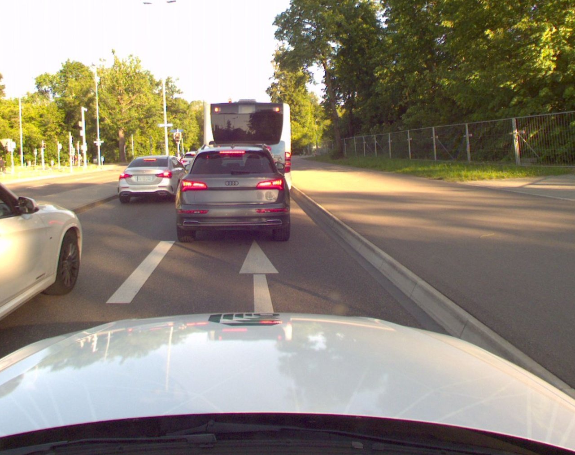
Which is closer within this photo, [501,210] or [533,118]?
[501,210]

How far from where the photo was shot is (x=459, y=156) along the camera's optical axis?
23.2 meters

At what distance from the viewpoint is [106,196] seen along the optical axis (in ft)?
44.3

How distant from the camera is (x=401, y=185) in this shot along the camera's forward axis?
14149mm

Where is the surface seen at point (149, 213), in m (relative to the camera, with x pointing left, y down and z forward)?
(3.44, -0.33, 10.56)

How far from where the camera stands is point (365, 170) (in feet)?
72.8

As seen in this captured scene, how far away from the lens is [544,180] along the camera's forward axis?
43.7 ft

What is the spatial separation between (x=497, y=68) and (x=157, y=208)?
591 inches

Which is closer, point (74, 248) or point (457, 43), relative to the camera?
point (74, 248)

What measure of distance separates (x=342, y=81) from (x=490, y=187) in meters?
33.9

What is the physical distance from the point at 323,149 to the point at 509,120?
131 feet

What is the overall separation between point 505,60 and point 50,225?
2276cm

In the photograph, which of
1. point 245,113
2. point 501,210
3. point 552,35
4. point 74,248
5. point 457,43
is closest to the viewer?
point 74,248

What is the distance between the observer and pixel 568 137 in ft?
55.3

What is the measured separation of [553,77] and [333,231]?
532 inches

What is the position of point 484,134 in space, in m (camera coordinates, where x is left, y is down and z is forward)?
(-9.73, -4.65, 22.51)

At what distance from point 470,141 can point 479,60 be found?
156 inches

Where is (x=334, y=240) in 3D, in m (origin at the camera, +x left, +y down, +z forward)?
(-0.75, 0.18, 7.51)

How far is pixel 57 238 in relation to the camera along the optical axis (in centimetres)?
435

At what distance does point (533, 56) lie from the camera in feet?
56.0

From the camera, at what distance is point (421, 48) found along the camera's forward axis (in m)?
27.5

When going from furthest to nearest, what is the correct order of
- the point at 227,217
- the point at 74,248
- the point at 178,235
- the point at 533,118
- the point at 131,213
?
the point at 533,118
the point at 131,213
the point at 178,235
the point at 227,217
the point at 74,248

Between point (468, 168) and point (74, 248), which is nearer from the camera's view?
point (74, 248)
